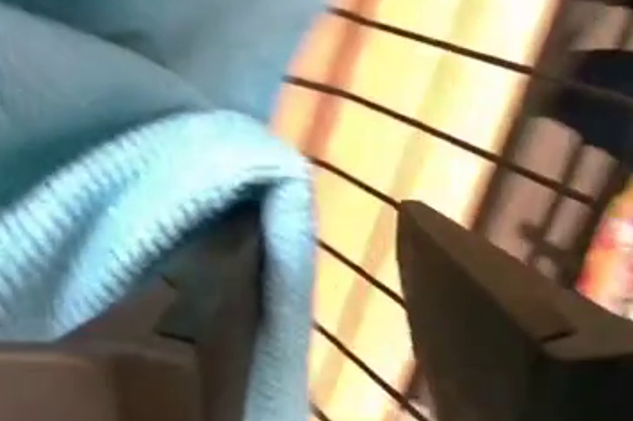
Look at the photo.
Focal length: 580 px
Which side would I find the blue towel at x=13, y=52 on relative to my fingers, left or right? Reply in plain English. Pretty sure it's left.
In the wrist camera's image, what's the vertical gap between the blue towel at x=13, y=52 and the gripper's pointing direction? Report lengths in inches. Reply in plain English. It's 1.4 in up.
From where this photo was taken, how far away is the blue towel at x=13, y=52? Report lengths in inches. Reply in plain English. The depth is 3.5 in.
